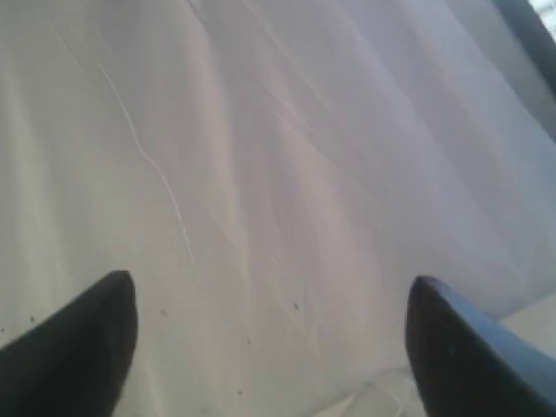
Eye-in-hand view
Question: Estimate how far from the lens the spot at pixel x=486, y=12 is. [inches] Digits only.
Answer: 25.6

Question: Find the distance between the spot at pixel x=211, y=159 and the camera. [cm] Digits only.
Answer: 70.9

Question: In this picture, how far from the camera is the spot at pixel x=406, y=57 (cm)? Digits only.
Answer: 64.5

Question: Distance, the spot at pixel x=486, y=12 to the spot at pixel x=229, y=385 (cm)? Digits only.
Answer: 65.8

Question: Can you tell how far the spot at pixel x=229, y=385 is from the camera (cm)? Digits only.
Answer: 76.6

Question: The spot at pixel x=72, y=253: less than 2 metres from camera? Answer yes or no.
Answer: yes

